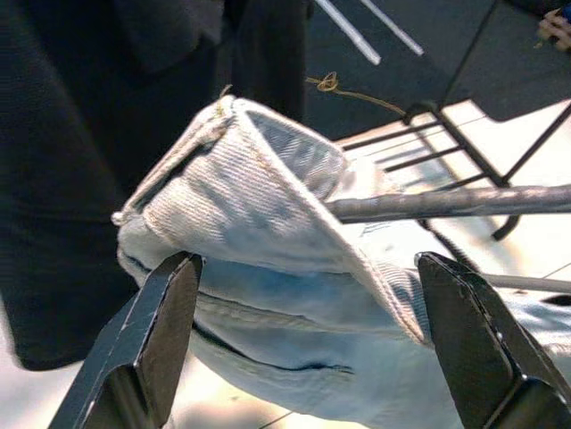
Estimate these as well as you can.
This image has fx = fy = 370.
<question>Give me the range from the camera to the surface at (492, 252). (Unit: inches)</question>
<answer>36.3</answer>
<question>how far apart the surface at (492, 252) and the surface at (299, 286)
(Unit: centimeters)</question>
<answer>95.8</answer>
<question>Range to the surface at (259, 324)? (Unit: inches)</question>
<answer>5.3</answer>
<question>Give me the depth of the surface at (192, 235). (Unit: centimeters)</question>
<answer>9.5</answer>
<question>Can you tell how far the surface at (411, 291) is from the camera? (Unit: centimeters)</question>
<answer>10.3</answer>
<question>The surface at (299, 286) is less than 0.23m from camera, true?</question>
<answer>Yes.</answer>
